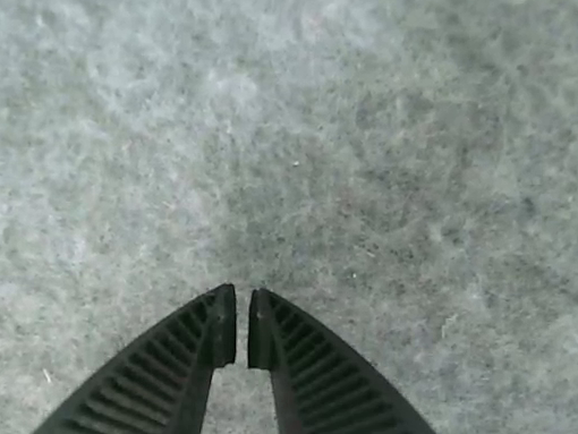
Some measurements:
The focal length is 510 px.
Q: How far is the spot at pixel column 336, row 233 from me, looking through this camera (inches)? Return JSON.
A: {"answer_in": 5}
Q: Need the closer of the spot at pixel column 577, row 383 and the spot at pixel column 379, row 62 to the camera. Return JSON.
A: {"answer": "spot at pixel column 379, row 62"}
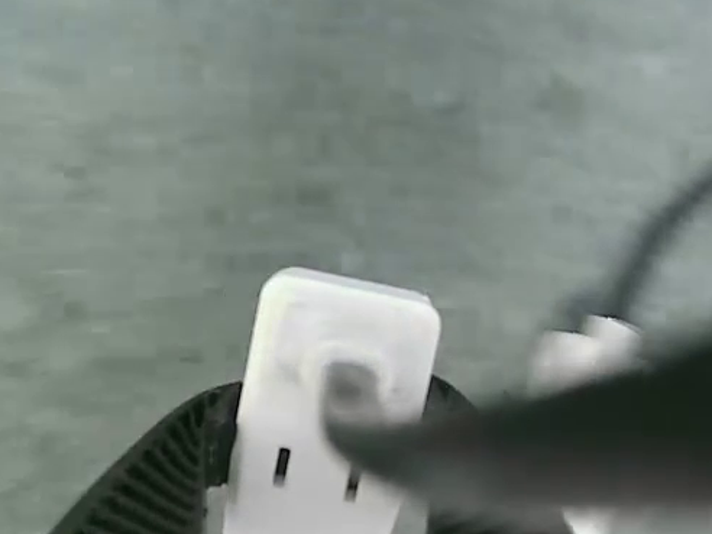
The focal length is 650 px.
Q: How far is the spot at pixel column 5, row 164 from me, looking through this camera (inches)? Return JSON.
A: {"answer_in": 7}
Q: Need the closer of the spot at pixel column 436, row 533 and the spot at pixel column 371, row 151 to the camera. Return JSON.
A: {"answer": "spot at pixel column 436, row 533"}
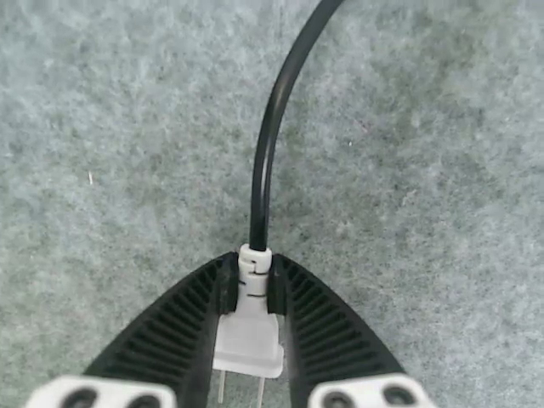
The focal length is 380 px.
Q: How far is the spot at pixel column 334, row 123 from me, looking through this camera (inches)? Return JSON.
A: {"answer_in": 5}
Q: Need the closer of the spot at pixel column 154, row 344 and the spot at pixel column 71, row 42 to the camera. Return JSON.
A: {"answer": "spot at pixel column 154, row 344"}
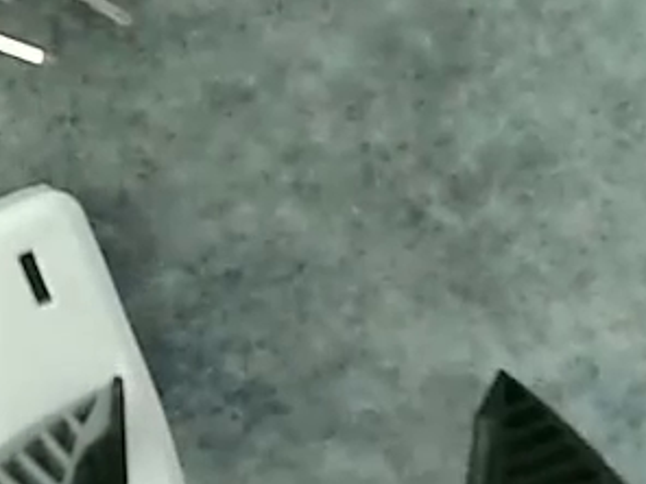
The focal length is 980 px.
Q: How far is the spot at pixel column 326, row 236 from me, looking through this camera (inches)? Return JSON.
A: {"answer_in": 5}
